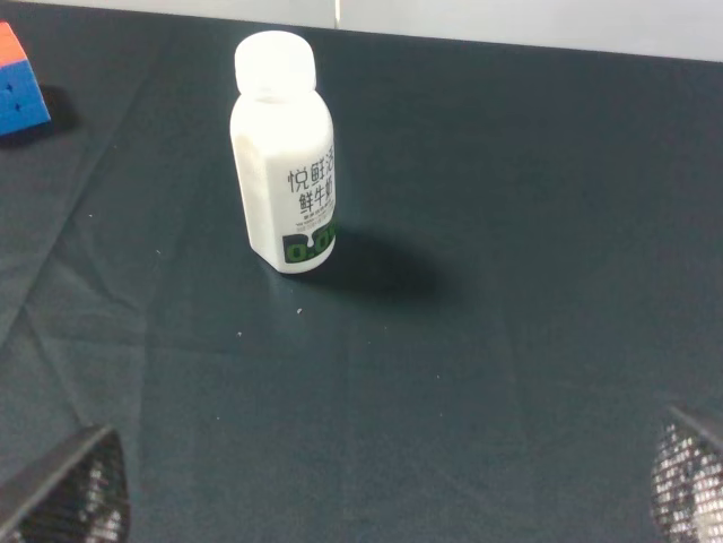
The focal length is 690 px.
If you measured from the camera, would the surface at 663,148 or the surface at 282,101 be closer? surface at 282,101
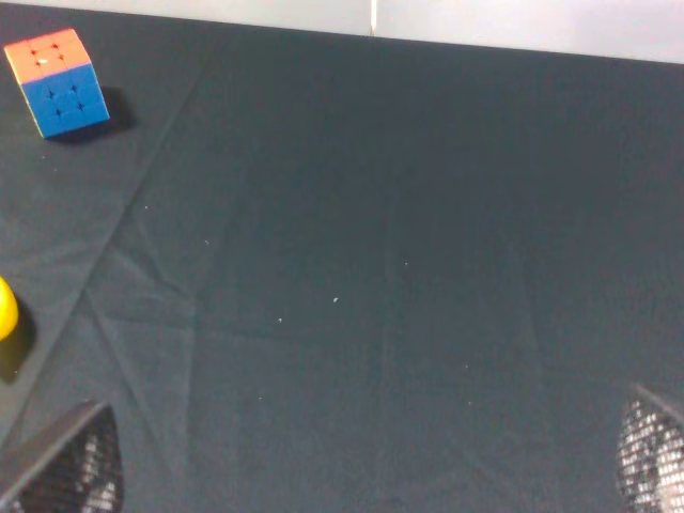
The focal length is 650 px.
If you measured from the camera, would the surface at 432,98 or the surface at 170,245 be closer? surface at 170,245
